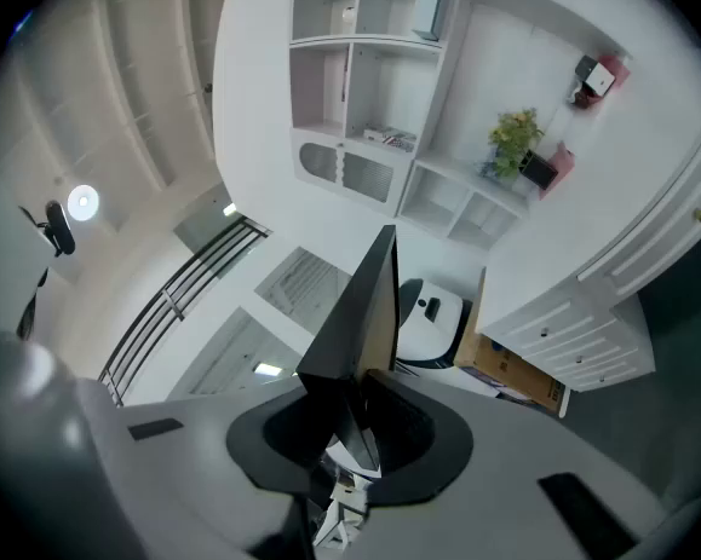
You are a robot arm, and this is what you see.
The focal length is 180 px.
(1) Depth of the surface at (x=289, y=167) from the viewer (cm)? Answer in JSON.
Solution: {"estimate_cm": 137.8}
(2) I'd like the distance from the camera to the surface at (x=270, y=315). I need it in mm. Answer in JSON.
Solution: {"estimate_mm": 1879}
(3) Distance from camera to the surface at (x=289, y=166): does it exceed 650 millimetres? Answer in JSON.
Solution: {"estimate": true}
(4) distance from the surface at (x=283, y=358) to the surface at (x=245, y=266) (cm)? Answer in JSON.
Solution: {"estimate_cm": 289.1}
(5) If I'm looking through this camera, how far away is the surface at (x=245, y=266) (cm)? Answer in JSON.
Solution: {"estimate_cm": 218.8}
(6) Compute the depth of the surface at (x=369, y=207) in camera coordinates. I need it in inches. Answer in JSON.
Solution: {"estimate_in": 35.6}
